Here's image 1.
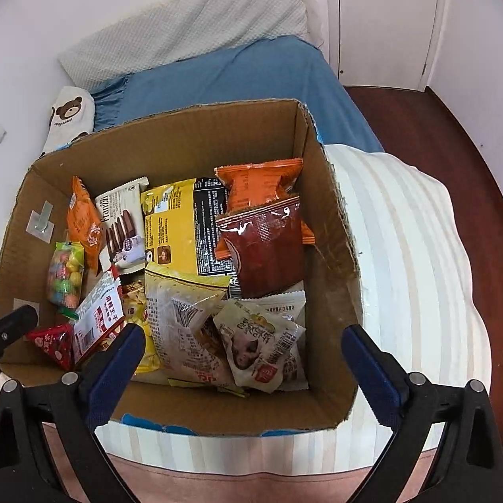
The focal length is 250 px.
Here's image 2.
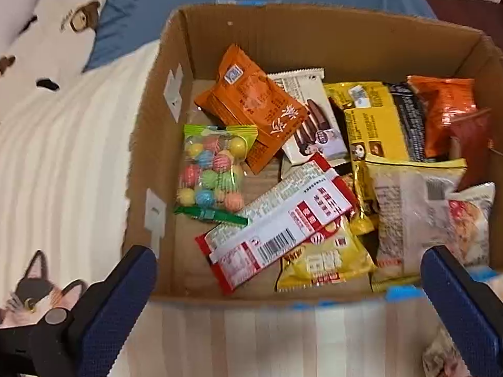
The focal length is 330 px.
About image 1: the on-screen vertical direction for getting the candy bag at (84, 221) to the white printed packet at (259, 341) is down
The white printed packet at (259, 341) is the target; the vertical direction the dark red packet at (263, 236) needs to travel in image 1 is down.
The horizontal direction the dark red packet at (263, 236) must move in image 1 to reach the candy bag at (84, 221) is left.
